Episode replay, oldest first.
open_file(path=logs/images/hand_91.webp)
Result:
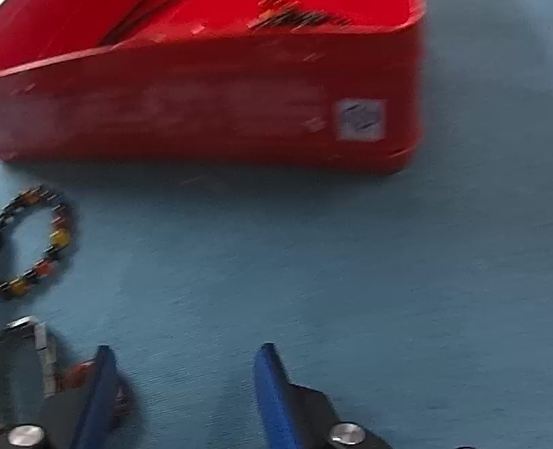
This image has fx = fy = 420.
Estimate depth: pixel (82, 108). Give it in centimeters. 16.4
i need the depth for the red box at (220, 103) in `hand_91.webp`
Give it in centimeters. 15.0
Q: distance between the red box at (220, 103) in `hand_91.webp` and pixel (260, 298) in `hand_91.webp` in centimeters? 7.3
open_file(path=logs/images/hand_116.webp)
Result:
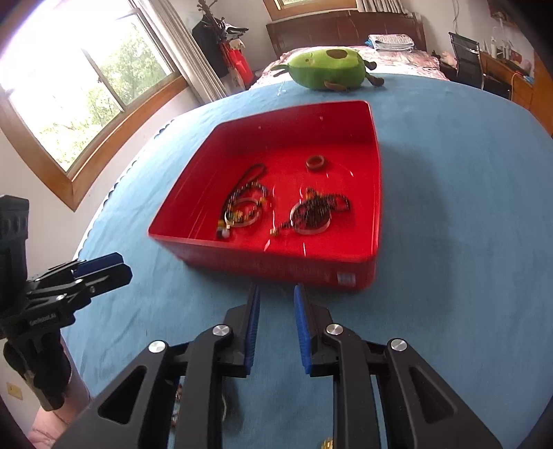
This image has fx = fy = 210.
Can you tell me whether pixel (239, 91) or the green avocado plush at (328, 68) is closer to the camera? green avocado plush at (328, 68)
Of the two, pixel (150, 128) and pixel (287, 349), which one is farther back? pixel (150, 128)
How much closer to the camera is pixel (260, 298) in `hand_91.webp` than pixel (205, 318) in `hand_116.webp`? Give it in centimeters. 6.6
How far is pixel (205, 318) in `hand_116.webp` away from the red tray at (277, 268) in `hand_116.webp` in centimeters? 11.1
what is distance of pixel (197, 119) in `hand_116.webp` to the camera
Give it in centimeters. 60.0
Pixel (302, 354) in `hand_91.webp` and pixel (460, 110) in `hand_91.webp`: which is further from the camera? pixel (460, 110) in `hand_91.webp`
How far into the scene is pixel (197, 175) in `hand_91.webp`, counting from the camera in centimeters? 18.5
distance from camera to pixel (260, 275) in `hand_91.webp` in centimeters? 15.6
